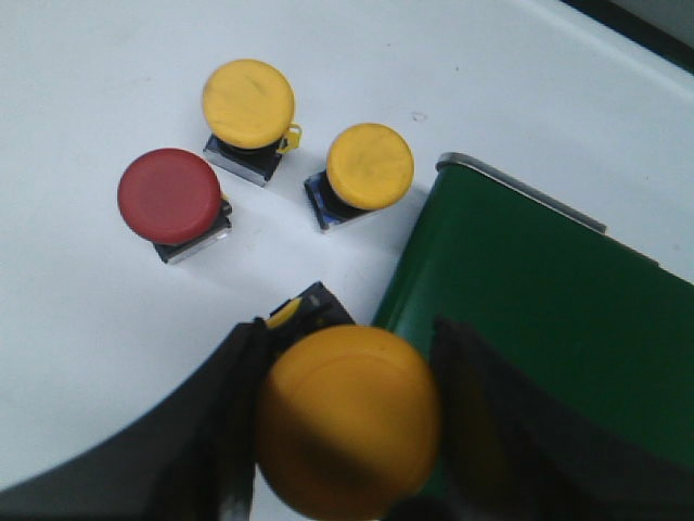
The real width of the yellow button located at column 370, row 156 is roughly thirty-seven millimetres.
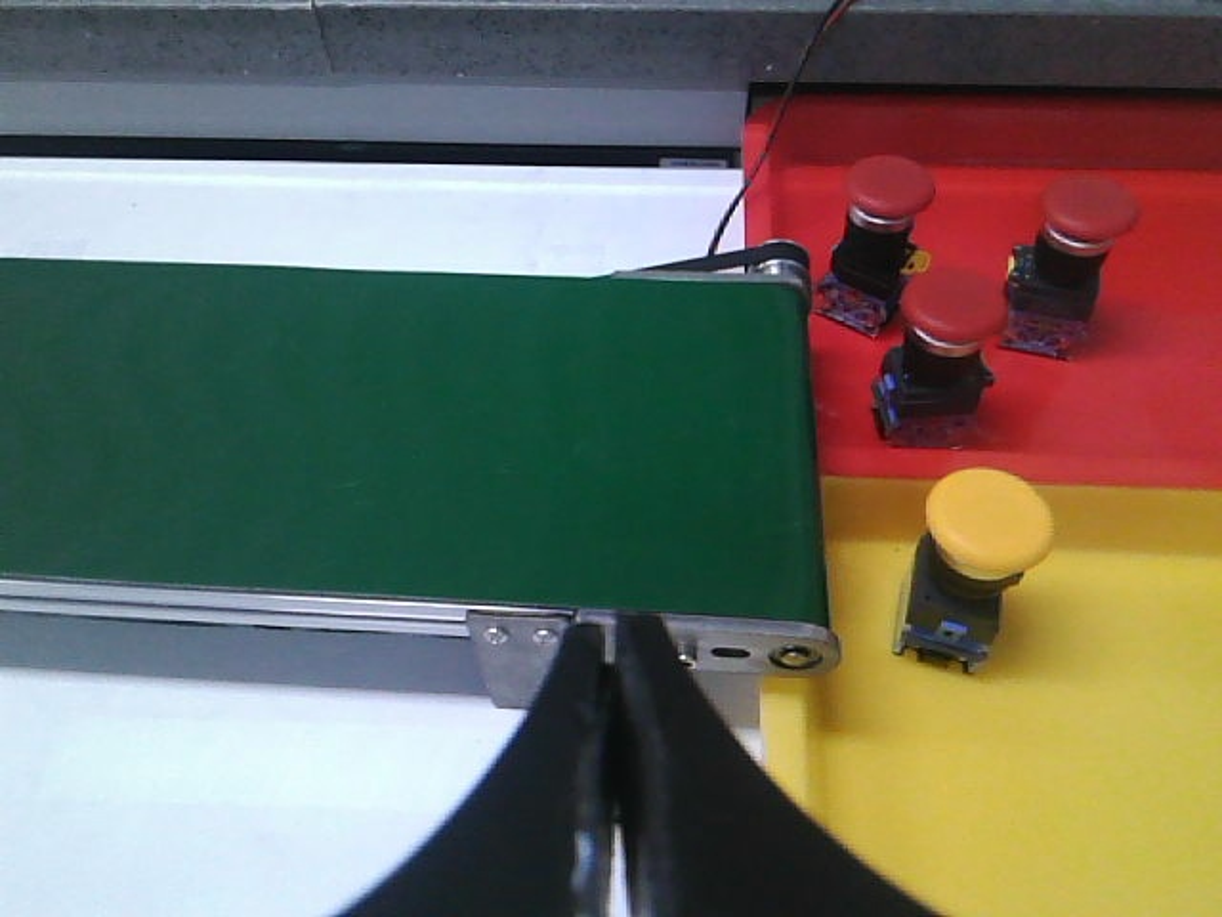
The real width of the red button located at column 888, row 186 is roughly thirty-six millimetres.
